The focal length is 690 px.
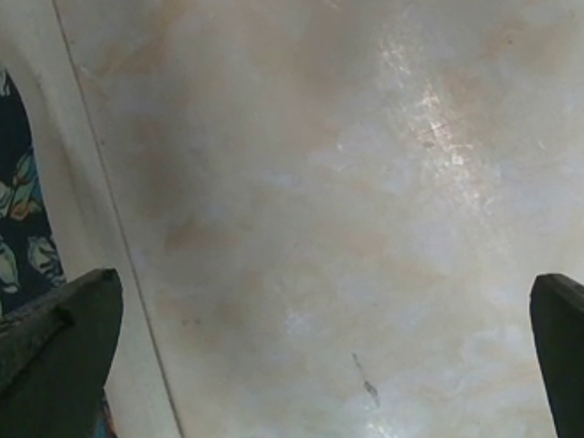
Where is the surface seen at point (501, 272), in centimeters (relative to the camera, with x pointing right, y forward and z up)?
(7.4, 24.1, -1.9)

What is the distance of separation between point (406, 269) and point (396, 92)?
67 millimetres

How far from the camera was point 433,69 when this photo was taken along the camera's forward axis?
0.699 ft

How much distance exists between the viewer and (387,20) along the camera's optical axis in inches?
8.26

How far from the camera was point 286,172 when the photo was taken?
9.67 inches

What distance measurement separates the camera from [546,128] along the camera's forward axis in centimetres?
21.2

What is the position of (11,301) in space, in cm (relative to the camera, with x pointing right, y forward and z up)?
(-8.4, 21.7, -2.4)

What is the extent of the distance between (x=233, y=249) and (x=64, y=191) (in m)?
0.066

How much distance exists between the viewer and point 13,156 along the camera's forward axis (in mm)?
231

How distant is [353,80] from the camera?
0.222 metres

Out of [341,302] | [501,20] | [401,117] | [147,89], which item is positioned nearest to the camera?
[501,20]

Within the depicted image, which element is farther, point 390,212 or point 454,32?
point 390,212

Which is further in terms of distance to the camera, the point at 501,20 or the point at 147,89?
the point at 147,89

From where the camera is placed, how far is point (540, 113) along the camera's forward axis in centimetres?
21.0

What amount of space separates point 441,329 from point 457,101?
3.54 inches

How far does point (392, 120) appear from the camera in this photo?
0.225 metres

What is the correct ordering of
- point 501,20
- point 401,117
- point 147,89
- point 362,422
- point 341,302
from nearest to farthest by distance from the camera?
point 501,20 < point 401,117 < point 147,89 < point 341,302 < point 362,422

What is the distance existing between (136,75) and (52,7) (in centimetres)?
3.6

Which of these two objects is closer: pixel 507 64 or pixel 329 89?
pixel 507 64

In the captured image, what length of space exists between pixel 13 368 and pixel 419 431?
0.216 meters

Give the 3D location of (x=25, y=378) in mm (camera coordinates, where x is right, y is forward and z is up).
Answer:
(-39, 107, -24)

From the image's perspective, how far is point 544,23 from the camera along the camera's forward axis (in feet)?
0.645

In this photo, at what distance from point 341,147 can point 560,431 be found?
128mm
